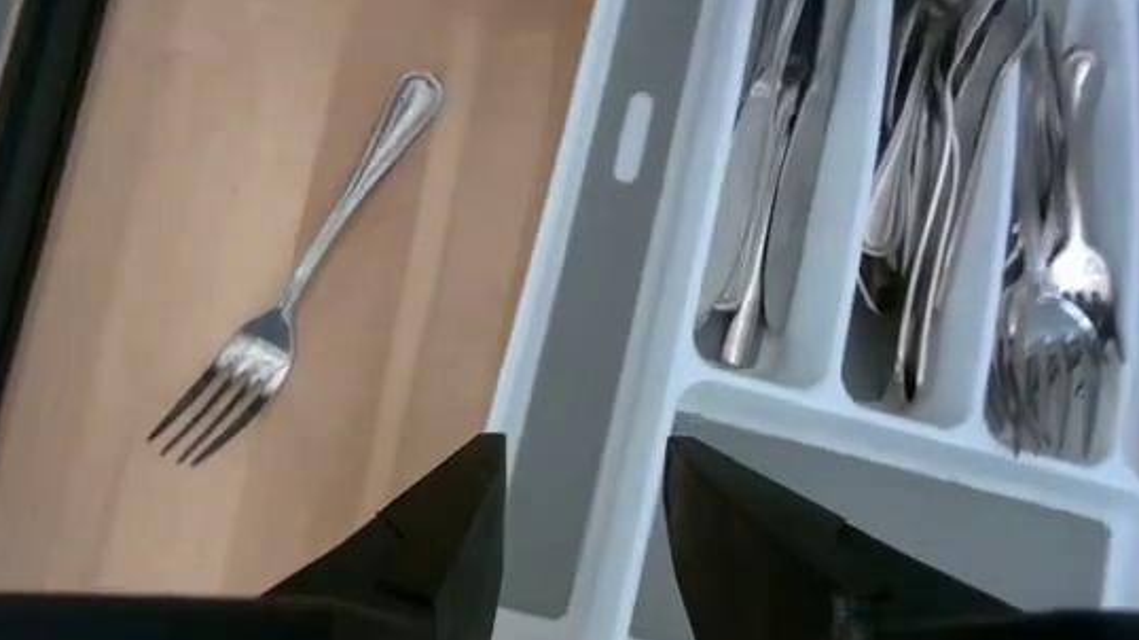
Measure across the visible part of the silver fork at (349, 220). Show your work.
True span: about 19.1 cm
Edge pixels: (180, 460), (441, 90)
Span in the image = sqrt((441 - 180)^2 + (460 - 90)^2) = 453 px
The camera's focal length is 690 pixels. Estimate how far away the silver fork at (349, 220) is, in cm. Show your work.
Depth = focal length * true span / span in the image = 690 * 19.1 / 453 = 29.1 cm
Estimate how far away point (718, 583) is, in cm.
8.4
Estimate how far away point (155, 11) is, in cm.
29.4
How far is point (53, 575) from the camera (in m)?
0.264
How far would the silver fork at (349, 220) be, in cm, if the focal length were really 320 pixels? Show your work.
Depth = focal length * true span / span in the image = 320 * 19.1 / 453 = 13.5 cm
